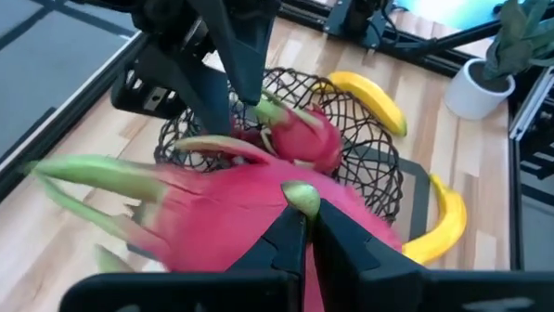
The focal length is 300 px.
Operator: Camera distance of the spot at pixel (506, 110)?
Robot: 62.7 centimetres
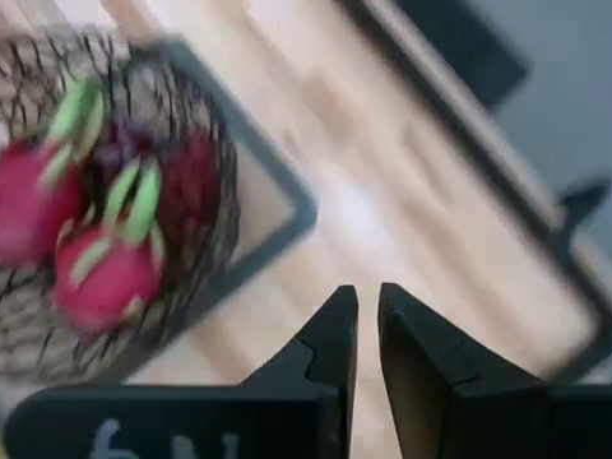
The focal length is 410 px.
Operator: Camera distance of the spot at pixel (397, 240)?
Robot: 45.0 centimetres
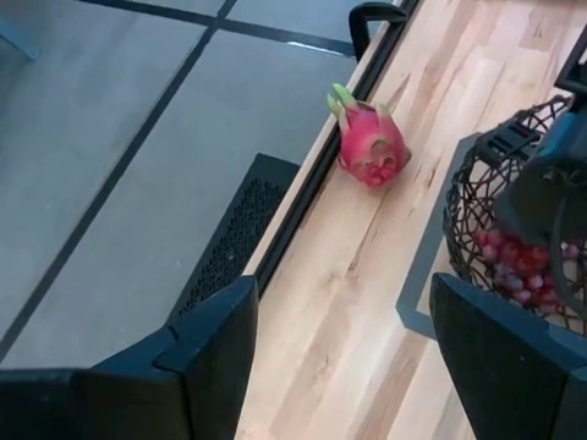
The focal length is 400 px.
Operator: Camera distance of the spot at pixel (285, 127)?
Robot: 179.2 centimetres
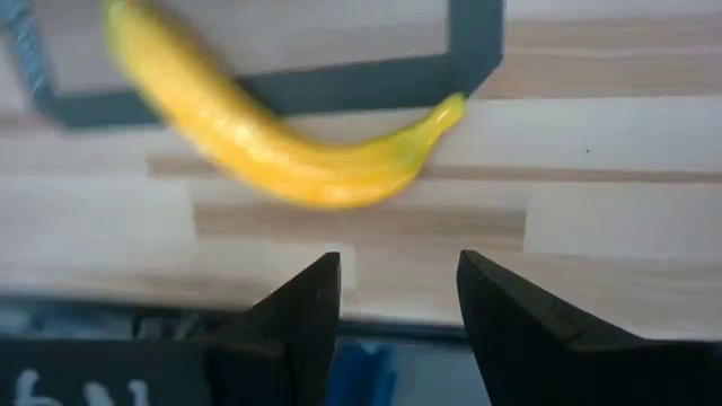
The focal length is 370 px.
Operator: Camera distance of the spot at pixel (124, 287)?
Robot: 31.0 centimetres
